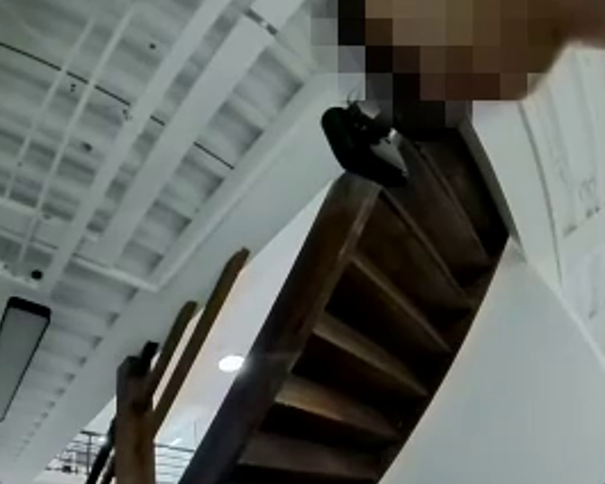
dist the surface at (444,471) to the surface at (33,448)?
=> 3.31 m
Measure the straight-line distance from the surface at (355,190) to the surface at (261,163).
=> 0.33 m
Give an estimate of the distance between the surface at (224,224) and the surface at (377,357).
=> 0.85 m
Please tell me the depth of the surface at (339,215) as seen from the camera.
=> 1.27 m
Looking at this photo, is the surface at (33,448) or the surface at (261,163) farther from where the picture was taken?
=> The surface at (33,448)
How far is the surface at (444,471) from me, looking through this camera?
=> 1.62 m
